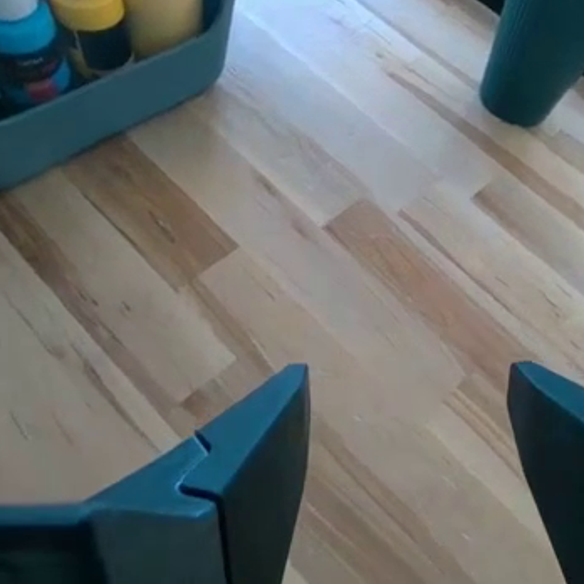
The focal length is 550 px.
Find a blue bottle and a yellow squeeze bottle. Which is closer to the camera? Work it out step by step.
Blue bottle: at (9, 14), depth ~ 24.1 cm
Yellow squeeze bottle: at (153, 19), depth ~ 29.4 cm
Compare the depths: 24.1 < 29.4
Closer to the camera: blue bottle
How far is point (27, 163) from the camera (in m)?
0.28
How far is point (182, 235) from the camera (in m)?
0.30
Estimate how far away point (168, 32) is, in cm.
30.5
